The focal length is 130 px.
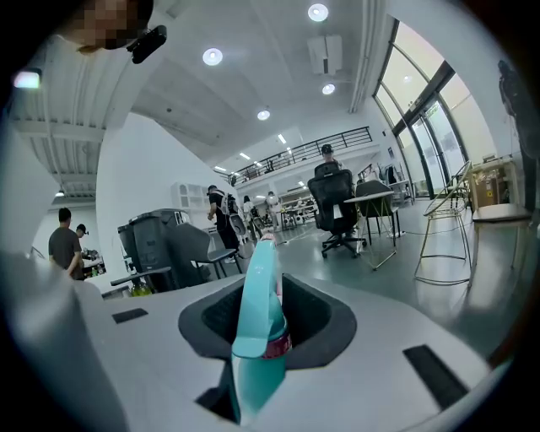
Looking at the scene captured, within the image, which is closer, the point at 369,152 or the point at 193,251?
the point at 193,251

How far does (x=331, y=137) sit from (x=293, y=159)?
2024 millimetres

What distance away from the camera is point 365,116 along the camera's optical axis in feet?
13.060

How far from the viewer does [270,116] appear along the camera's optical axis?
5113 mm

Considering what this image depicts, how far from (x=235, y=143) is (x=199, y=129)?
6.713 feet

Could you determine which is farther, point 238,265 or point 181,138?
point 181,138

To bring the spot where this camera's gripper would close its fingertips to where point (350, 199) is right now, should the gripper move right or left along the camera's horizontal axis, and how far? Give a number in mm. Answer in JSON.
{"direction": "right", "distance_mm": 839}

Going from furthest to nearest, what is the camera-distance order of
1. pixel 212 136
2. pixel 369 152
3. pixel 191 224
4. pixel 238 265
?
1. pixel 212 136
2. pixel 369 152
3. pixel 238 265
4. pixel 191 224

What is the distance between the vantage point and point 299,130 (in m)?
5.569

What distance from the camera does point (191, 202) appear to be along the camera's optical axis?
8.871 ft

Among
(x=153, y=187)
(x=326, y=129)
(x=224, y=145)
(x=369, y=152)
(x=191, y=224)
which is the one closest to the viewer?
(x=191, y=224)

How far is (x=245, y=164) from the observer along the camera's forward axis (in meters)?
7.491

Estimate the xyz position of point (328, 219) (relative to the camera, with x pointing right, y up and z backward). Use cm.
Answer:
(67.6, -7.3, -141.2)

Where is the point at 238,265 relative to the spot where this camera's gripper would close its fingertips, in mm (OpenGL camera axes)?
(-362, -541, -1274)

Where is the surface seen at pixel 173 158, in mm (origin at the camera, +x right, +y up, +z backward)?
(-2334, 1331, -2496)

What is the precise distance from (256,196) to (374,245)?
5.922 metres

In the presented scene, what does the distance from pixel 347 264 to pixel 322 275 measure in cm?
30.2

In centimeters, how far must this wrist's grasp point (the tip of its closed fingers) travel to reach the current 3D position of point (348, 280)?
117.9

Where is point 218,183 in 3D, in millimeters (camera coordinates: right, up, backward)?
(-1692, 969, -3898)

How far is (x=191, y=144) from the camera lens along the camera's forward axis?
19.042 ft

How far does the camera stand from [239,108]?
4.571 meters

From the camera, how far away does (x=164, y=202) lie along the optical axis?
2.125 m

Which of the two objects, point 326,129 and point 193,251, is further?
point 326,129

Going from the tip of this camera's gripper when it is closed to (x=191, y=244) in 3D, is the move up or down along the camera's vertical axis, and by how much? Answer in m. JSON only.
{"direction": "down", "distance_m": 0.242}

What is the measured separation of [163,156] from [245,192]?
451.9 cm

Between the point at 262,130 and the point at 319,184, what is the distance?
5976 mm

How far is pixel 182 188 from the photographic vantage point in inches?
100.11
